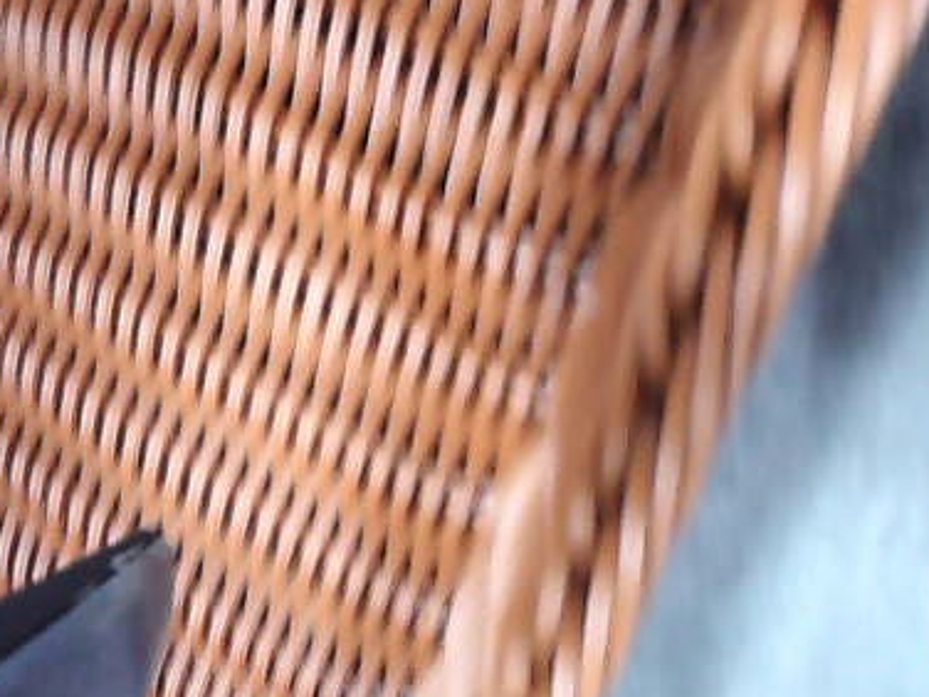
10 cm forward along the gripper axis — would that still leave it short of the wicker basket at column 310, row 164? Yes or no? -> No.
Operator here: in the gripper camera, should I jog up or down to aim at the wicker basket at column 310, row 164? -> up
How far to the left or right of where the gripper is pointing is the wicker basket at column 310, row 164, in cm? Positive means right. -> -4.7
